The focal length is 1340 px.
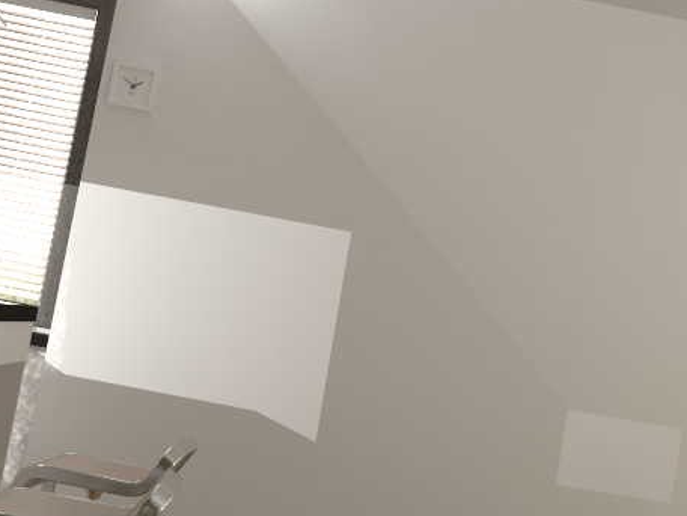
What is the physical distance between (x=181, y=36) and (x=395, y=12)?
2.84ft

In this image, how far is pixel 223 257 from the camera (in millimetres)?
5284

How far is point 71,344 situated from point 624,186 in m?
2.29

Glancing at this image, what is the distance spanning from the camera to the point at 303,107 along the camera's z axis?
5339 millimetres

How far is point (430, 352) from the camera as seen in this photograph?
533 cm

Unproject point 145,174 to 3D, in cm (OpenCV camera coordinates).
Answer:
(-79, -33, 528)

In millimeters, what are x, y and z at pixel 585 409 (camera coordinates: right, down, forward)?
(958, 601, 5362)

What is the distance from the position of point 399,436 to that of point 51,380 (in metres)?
1.39

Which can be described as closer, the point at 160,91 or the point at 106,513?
the point at 106,513

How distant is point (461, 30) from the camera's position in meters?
5.40

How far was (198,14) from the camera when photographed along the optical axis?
17.5ft

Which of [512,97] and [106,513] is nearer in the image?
[106,513]

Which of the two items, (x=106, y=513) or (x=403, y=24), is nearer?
(x=106, y=513)

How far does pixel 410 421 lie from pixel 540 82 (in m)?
1.46

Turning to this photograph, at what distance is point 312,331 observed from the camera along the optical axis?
5.30 metres

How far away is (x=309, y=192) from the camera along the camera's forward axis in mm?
5324

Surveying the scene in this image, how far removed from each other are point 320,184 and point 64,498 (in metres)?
2.48

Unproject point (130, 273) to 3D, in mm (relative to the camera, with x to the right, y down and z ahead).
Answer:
(-844, 63, 5252)

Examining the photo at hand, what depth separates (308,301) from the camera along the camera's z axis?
530 centimetres

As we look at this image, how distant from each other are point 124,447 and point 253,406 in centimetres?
53

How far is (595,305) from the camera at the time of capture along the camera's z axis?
17.7 ft
